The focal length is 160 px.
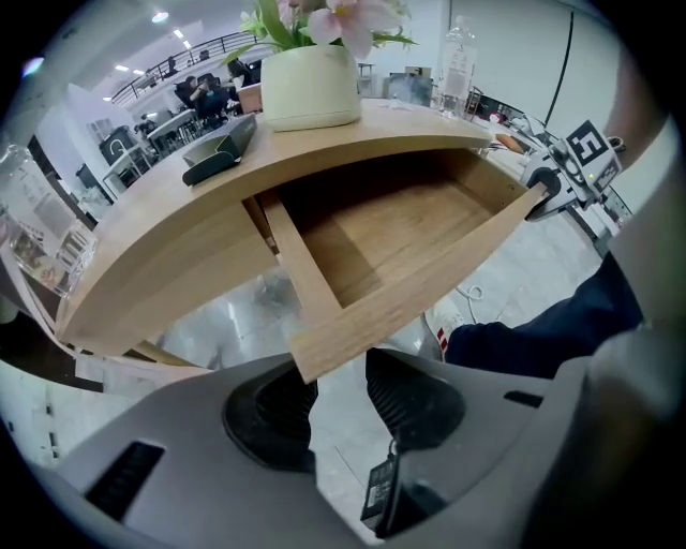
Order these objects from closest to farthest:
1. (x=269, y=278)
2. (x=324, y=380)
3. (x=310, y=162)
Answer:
(x=310, y=162)
(x=324, y=380)
(x=269, y=278)

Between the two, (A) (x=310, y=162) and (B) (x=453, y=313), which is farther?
(B) (x=453, y=313)

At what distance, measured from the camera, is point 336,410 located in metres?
0.37

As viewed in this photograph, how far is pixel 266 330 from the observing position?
1.698ft

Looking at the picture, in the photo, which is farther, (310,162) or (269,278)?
(269,278)

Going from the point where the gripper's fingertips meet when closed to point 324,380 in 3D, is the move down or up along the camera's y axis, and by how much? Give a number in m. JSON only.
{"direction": "down", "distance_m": 0.257}

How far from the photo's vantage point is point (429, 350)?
0.44 metres

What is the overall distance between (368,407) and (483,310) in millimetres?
508

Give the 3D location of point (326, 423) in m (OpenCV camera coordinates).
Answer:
(-0.040, 0.417, 0.350)

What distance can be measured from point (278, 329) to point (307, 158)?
0.54 m

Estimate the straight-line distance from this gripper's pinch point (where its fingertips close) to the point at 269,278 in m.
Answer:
0.58

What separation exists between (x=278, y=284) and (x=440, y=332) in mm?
579

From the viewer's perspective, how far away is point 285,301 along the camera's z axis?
0.56 meters

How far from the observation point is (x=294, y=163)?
9.7 cm

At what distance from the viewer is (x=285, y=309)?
21.68 inches

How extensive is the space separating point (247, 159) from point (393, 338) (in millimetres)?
527

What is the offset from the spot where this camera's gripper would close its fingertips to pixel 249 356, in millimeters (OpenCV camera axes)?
(-323, 236, 367)

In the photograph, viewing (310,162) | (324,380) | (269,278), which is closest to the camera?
(310,162)

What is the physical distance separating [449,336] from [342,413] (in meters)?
0.37

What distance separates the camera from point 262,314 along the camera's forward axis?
54.4cm

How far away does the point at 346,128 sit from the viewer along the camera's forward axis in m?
0.13

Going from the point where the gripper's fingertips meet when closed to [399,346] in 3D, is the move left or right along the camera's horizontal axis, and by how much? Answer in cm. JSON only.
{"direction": "right", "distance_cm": 17.1}

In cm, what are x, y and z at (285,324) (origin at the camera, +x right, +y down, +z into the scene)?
(-18.9, 17.9, 52.6)

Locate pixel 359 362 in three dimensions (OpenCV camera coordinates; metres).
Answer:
(0.055, 0.262, 0.430)

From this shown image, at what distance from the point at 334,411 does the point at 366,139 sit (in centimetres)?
55.7

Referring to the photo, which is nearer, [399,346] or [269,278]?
[399,346]

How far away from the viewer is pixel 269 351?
1.593 feet
